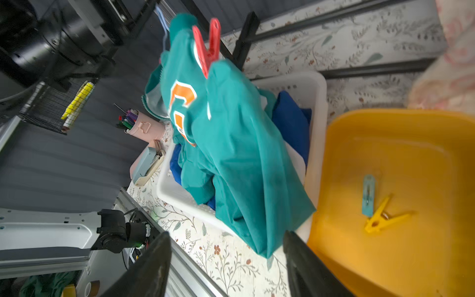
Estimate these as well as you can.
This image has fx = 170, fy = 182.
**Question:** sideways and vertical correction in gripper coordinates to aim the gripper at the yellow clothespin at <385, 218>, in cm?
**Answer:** Right 21.8 cm; down 10.2 cm

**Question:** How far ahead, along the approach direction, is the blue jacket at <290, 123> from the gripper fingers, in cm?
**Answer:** Roughly 16.9 cm

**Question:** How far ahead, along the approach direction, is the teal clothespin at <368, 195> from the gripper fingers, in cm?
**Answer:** Roughly 13.1 cm

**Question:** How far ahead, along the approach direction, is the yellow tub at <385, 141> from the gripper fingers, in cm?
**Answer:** Roughly 17.8 cm

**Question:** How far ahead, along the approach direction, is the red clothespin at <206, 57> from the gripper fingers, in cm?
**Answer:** Roughly 13.8 cm

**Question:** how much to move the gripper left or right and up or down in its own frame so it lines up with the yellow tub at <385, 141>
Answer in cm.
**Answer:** Right 24.5 cm; down 2.5 cm

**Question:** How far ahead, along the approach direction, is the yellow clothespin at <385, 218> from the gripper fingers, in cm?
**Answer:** Roughly 10.6 cm

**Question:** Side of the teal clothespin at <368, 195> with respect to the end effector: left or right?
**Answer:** Right

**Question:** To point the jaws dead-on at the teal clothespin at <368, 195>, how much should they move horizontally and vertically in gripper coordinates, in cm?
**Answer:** Right 20.6 cm; down 8.6 cm

